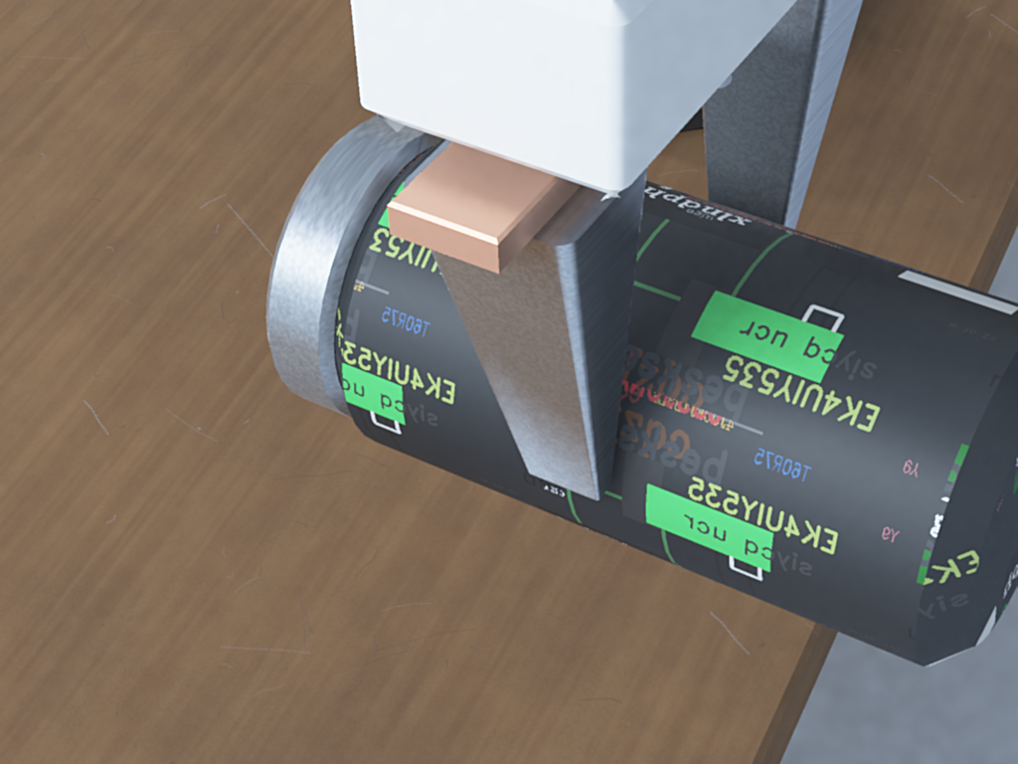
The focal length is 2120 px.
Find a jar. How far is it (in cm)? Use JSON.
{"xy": [734, 408], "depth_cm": 34.1}
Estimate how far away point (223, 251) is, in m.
0.706
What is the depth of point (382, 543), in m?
0.615
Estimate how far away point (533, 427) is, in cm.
34.2
